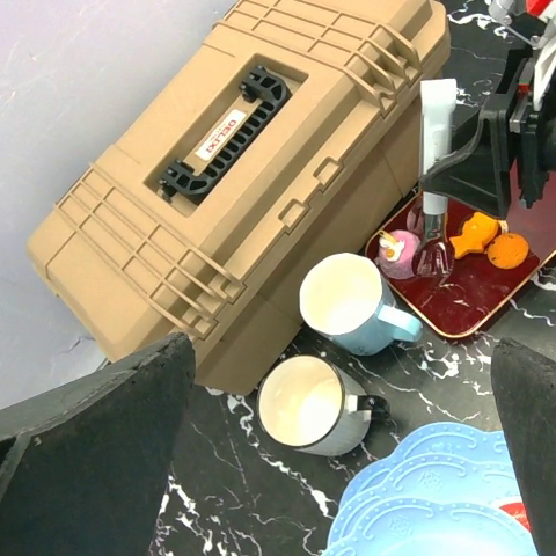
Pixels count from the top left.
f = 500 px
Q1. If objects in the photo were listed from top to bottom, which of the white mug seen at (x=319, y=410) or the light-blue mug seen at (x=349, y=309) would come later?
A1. the white mug

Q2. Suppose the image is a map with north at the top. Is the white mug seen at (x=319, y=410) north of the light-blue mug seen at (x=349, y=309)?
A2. no

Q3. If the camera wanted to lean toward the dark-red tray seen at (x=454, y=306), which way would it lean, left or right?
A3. right

